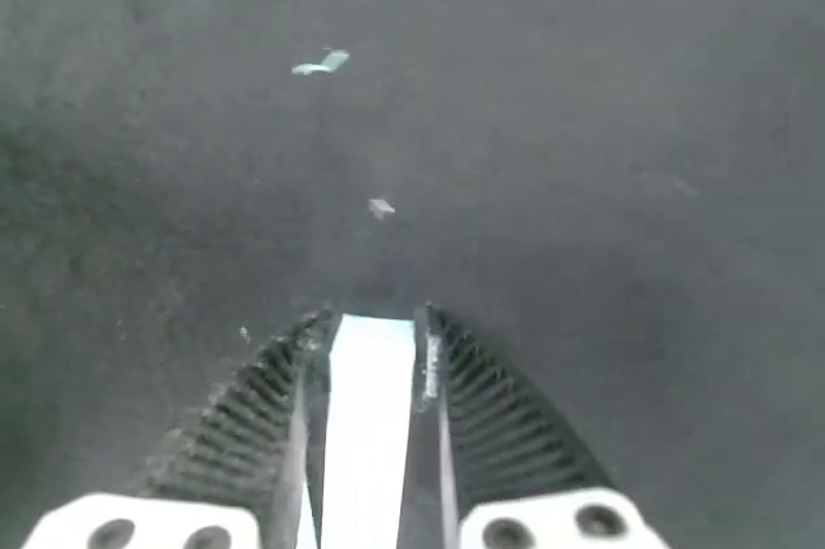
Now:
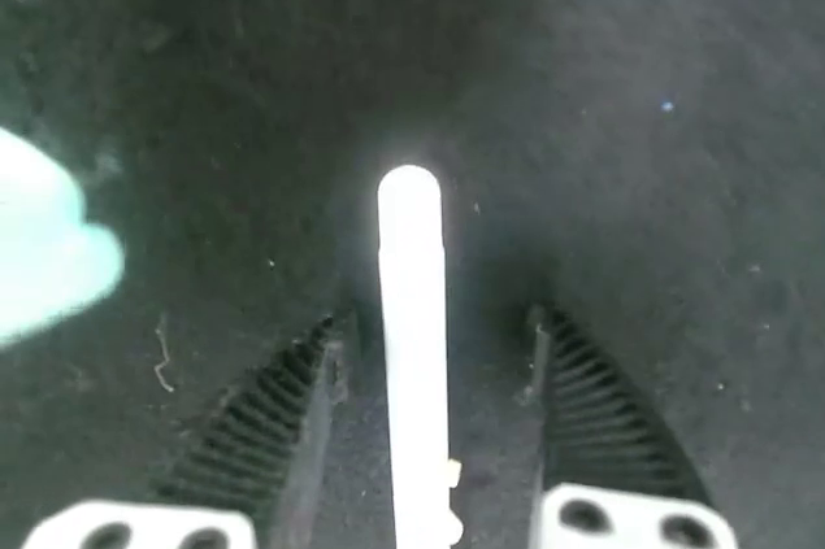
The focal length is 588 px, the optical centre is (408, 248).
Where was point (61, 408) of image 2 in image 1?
out of view
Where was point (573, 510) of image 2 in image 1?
on the gripper
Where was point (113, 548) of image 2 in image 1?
on the gripper
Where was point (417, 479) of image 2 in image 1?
out of view
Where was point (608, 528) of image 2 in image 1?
on the gripper
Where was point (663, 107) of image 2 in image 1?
hidden
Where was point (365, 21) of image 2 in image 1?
out of view
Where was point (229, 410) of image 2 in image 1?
on the gripper
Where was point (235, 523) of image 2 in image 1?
on the gripper
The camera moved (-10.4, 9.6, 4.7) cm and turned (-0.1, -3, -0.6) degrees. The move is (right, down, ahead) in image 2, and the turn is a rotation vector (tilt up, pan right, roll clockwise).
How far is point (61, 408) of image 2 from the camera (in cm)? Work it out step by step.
Match in image 1: out of view, so can't triangulate
Estimated depth ~ 13.1 cm
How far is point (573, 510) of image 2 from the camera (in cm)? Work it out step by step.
Match in image 1: it moves with the camera, so can't triangulate
Estimated depth ~ 8.3 cm
